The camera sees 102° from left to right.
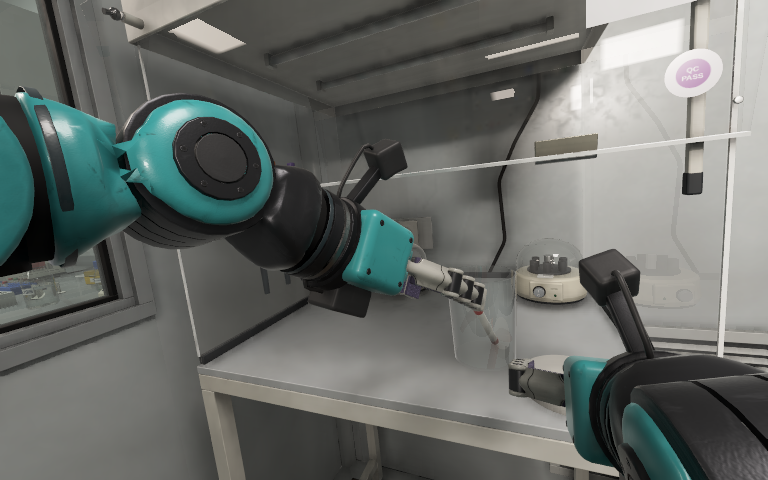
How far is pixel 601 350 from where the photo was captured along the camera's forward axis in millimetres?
483

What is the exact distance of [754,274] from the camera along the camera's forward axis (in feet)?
2.384

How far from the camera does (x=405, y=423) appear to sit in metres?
0.412

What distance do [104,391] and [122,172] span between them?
2.124ft

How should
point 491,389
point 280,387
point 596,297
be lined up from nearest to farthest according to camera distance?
point 596,297 → point 491,389 → point 280,387

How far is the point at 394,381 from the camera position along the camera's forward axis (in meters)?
0.456

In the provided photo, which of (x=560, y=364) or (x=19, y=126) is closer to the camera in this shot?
(x=19, y=126)

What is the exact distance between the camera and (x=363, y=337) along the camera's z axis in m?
0.609

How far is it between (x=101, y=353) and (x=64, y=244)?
24.10 inches

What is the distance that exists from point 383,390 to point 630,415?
38.8 centimetres

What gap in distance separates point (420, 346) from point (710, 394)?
495 mm

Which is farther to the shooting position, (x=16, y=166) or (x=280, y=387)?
(x=280, y=387)

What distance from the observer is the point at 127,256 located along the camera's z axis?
1.920 ft

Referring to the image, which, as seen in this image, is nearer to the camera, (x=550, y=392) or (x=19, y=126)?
(x=19, y=126)

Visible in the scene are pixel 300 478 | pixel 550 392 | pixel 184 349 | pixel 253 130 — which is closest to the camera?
pixel 253 130

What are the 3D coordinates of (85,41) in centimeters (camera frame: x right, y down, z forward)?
(-50.9, -33.9, 53.5)

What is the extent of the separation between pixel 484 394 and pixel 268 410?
73.6 cm

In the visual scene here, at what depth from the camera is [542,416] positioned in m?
0.361

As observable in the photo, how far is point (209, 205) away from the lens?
0.450ft

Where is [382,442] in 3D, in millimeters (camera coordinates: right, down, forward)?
(-6, 783, 1212)

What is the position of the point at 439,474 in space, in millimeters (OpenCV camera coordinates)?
(202, 853, 1140)

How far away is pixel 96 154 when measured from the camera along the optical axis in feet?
0.361

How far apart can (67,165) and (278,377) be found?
46.7 centimetres
